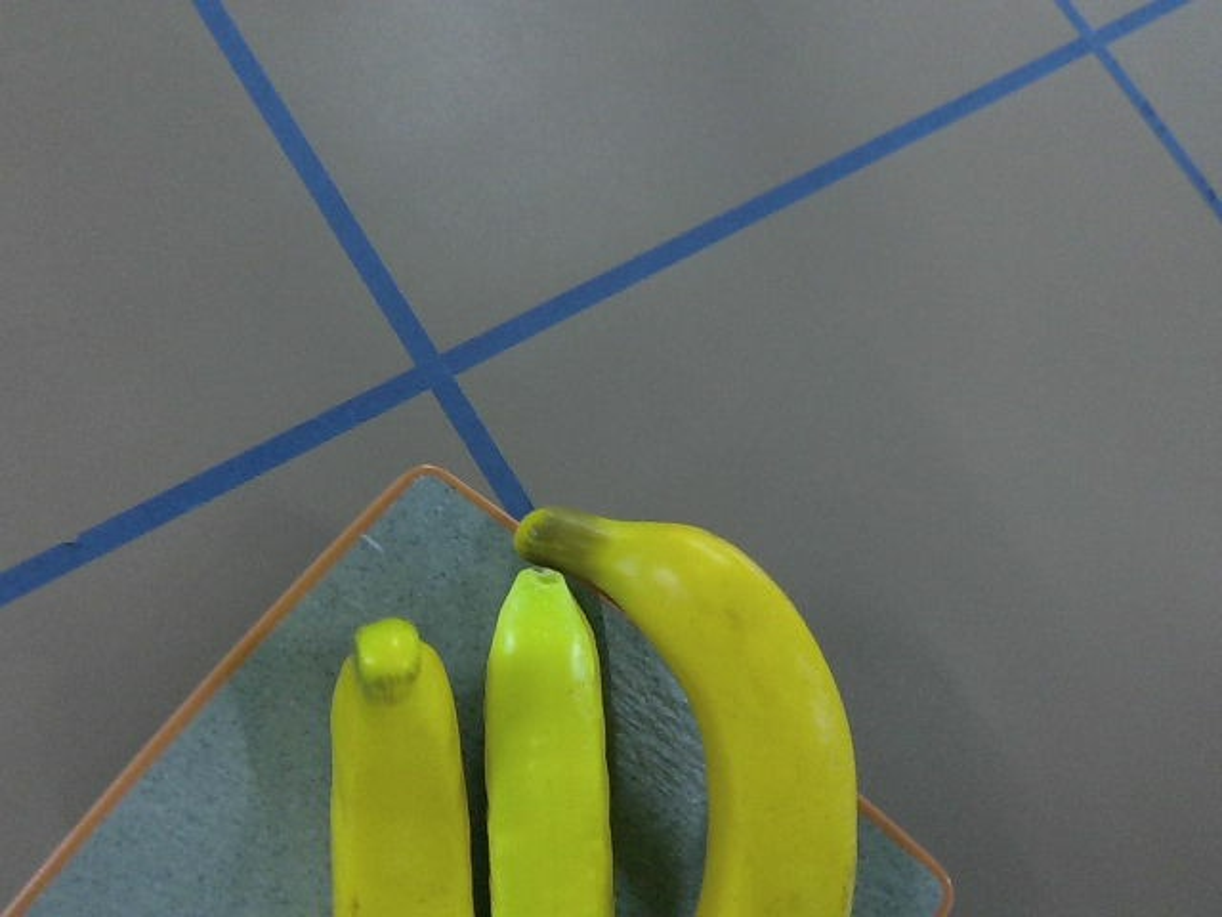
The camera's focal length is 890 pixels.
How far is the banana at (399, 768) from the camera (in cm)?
22.2
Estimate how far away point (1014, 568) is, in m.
0.373
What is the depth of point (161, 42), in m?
0.346
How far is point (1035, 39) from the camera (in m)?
0.464
